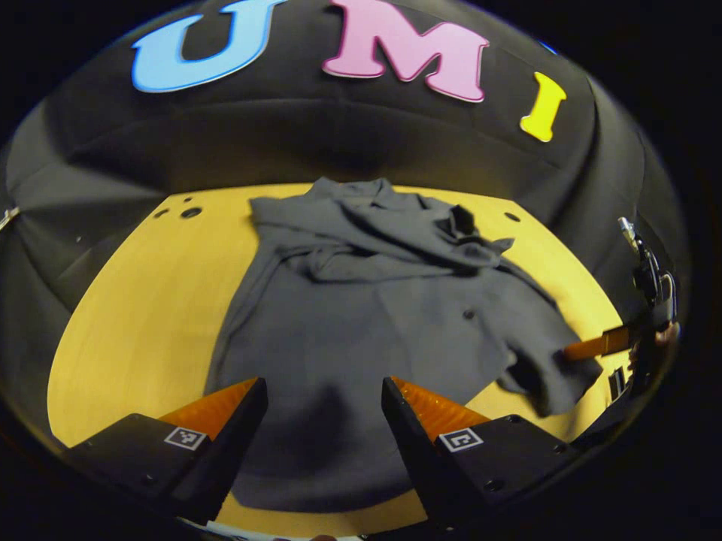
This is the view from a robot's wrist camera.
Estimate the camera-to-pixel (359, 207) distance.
I'd say 15 inches.
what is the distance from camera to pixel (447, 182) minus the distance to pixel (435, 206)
It's 4 inches farther away.
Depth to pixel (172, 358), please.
Looks like 8 inches.
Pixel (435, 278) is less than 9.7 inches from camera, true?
no
